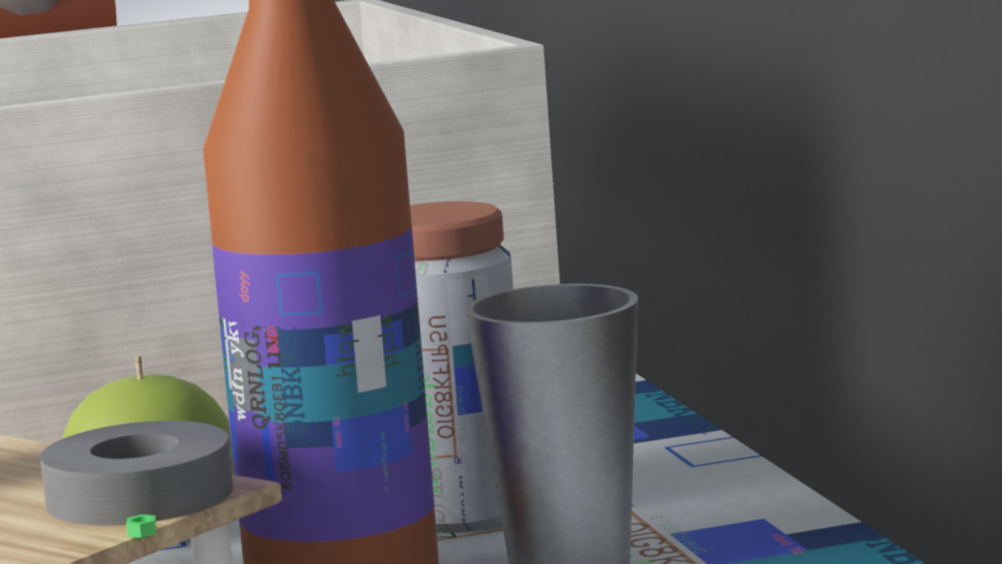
Work out how far the nut @ (x=141, y=526) is from the camera's viewpoint. I need it in centimetres. Use a full sentence.
From where the picture was taken, the nut @ (x=141, y=526) is about 91.2 cm away.

Work out how far the point at (x=501, y=333) is from the camera's viewpoint. I need it in centimetres. Use a full sentence.
From where the picture was taken, the point at (x=501, y=333) is about 100.8 cm away.

Work out how far the point at (x=985, y=473) is from the camera's viewpoint. I need it in centimetres. Use a full sentence.
From where the picture was taken, the point at (x=985, y=473) is about 133.6 cm away.

Work out how far the point at (x=369, y=60) is from the camera's viewpoint. I need it in centimetres. Use a full sentence.
From where the picture was taken, the point at (x=369, y=60) is about 159.9 cm away.

Work out how far the point at (x=666, y=454) is from the camera's viewpoint. I need it in centimetres. Use a full sentence.
From where the picture was taken, the point at (x=666, y=454) is about 121.4 cm away.

Work out how far the point at (x=636, y=499) is from the camera's viewpoint. I need it in centimetres. Use a full sentence.
From where the picture was taken, the point at (x=636, y=499) is about 115.1 cm away.

